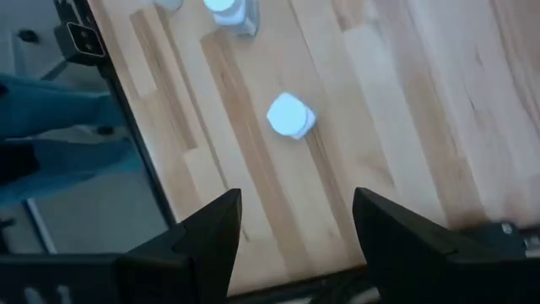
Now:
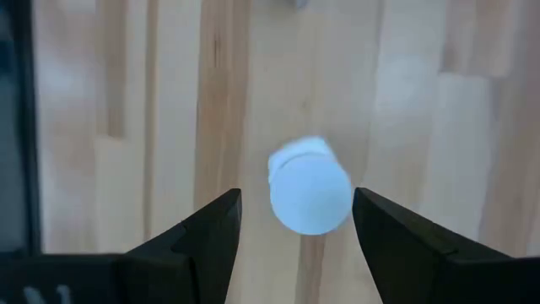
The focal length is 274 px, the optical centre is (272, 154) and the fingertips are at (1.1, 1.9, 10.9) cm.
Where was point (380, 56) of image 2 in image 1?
[307, 41]
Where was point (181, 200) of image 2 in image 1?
[238, 162]
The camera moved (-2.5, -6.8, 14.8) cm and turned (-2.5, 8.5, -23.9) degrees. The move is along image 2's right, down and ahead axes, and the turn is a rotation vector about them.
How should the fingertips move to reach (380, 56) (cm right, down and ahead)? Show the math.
Same point in image 1: (307, 41)
Lens distortion: small
Without the rotation = (307, 41) rotated by (2.5, -8.5, 23.9) degrees = (313, 45)
Shift in x = 313 - 380 = -67 px
Pixels from centre = 313 - 272 = 41 px
Depth = (focal length * move right - pixels from centre * move ahead) / shift = (274 * (-2.5) - 41 * 14.8) / (-67) = (-685 - 606.8) / (-67) = -1291.8 / (-67) = 19.3 cm
Right of the camera = (x - centre x) * depth / focal length = (380 - 272) * 19.3 / 274 = 7.6 cm
Down from the camera = (y - centre y) * depth / focal length = (56 - 154) * 19.3 / 274 = -6.9 cm
From the fingertips = (right, down, depth) - fingertips = (7.6, -6.9, 19.3) - (1.1, 1.9, 10.9) = (6.5, -8.8, 8.4) cm
Between the fingers? no
